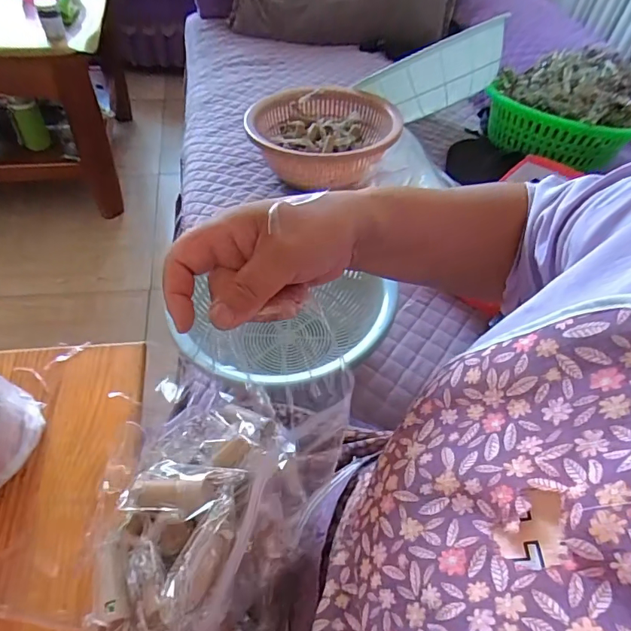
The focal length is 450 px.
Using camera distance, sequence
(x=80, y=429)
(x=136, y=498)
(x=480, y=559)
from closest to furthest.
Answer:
(x=480, y=559) → (x=136, y=498) → (x=80, y=429)

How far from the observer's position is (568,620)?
0.167 m

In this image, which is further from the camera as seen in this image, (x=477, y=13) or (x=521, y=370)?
(x=477, y=13)

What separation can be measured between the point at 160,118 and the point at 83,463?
1.973 meters

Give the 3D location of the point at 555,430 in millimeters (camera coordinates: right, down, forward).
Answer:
(107, 53, 207)

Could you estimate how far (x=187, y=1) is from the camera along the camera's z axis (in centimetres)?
188.5

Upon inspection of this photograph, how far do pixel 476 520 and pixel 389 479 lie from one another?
5.3cm

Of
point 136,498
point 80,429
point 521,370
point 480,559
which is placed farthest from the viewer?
point 80,429

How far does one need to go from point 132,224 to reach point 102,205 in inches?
4.21

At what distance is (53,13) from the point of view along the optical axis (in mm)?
1093

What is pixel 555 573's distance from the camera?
17.8 centimetres

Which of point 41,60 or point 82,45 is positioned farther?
point 82,45

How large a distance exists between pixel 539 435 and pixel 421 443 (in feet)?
0.202

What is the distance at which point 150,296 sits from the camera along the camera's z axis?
1273 millimetres

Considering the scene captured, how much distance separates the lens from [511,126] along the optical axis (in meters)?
1.004

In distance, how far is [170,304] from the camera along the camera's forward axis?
26.7cm

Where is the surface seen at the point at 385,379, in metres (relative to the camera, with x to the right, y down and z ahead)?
(0.094, 0.091, 0.625)

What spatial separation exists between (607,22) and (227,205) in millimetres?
1259

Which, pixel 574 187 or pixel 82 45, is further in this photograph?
pixel 82 45

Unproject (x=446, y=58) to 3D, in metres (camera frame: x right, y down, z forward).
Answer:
(0.235, -0.465, 0.882)

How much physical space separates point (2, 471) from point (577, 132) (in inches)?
42.26

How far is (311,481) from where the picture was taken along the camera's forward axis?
0.447 m

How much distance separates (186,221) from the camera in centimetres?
87.8
